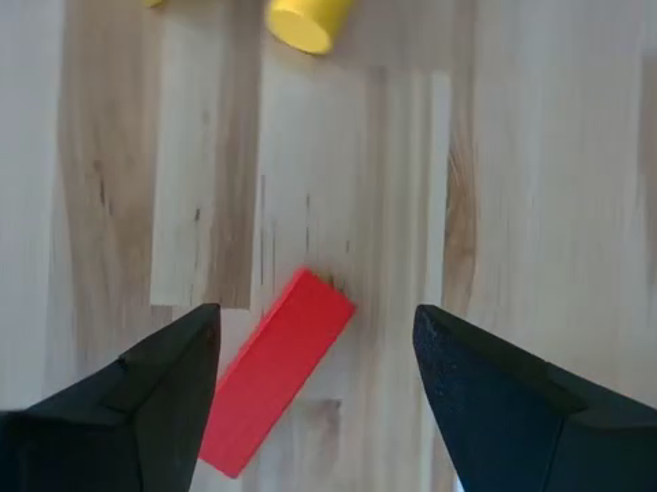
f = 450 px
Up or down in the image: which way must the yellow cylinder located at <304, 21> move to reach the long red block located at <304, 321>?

down

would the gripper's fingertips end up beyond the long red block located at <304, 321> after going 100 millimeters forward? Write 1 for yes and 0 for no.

1

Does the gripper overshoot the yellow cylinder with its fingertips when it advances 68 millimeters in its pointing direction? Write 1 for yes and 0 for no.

0

